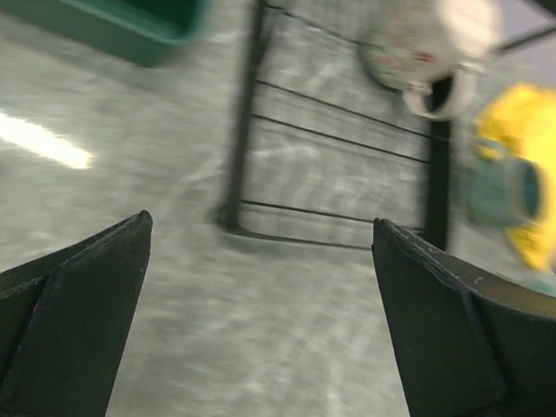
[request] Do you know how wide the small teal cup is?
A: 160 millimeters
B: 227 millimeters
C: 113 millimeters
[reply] C: 113 millimeters
